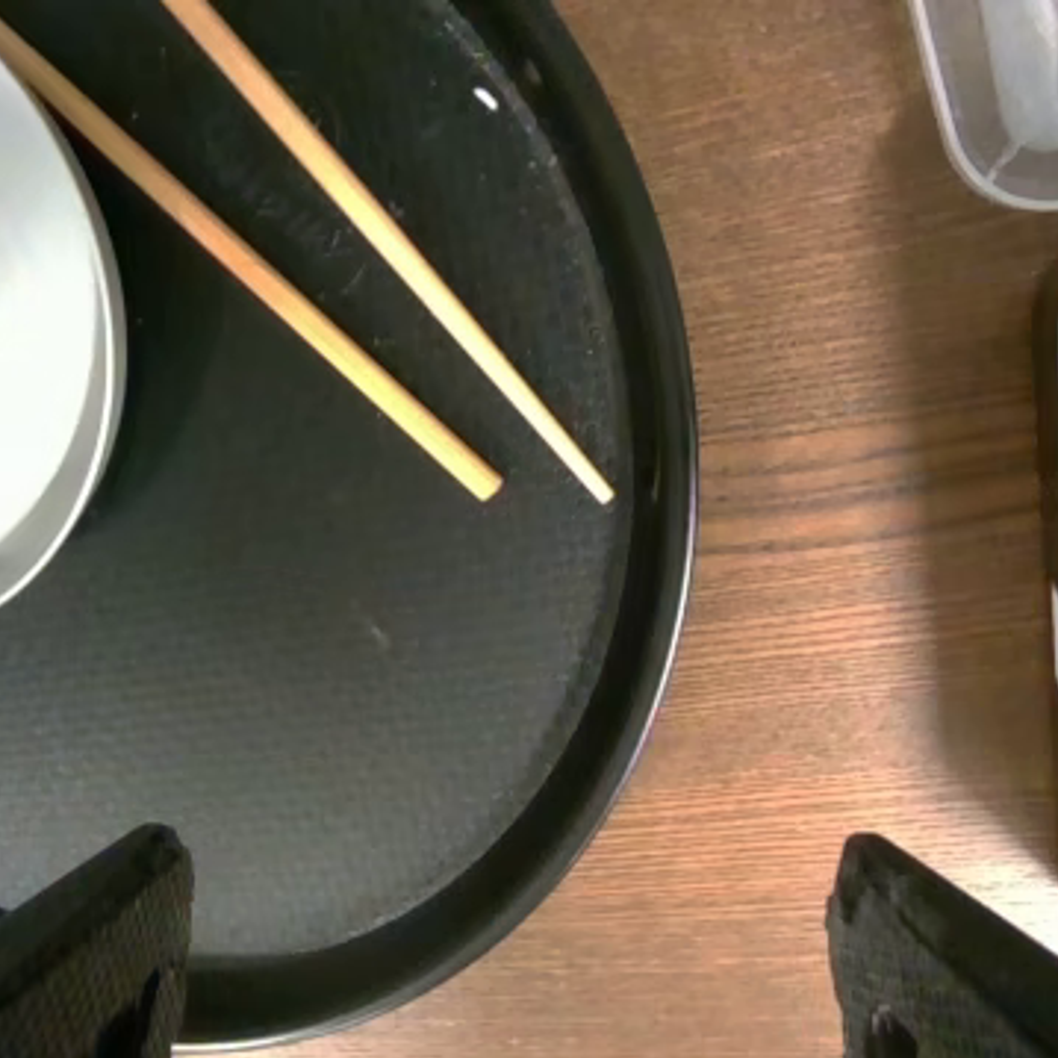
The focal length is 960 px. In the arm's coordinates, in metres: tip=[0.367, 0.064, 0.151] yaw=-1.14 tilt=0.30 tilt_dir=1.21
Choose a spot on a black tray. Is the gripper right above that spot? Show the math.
Black tray: at (325, 664)
Where the gripper would land: (634, 543)
Gap right in the image ≈ -0.086 m
Gap up in the image ≈ -0.042 m
Image right, in the arm's axes = (cos(yaw), sin(yaw)) = (cos(-1.14), sin(-1.14)) = (0.418, -0.909)
Image up, in the arm's axes = (-sin(yaw), cos(yaw)) = (0.909, 0.418)
Move = gap right × image right + gap up × image up = -0.086 × (0.418, -0.909) + (-0.042) × (0.909, 0.418) = (-0.074, 0.061) m
Goal = tip + move = (0.367, 0.064) + (-0.074, 0.061) = (0.293, 0.125) m
Distance to move = √((-0.074)² + 0.061²) = 0.096 m
Lined up (within 0.02 m)? 0.096 ≥ 0.02, so no
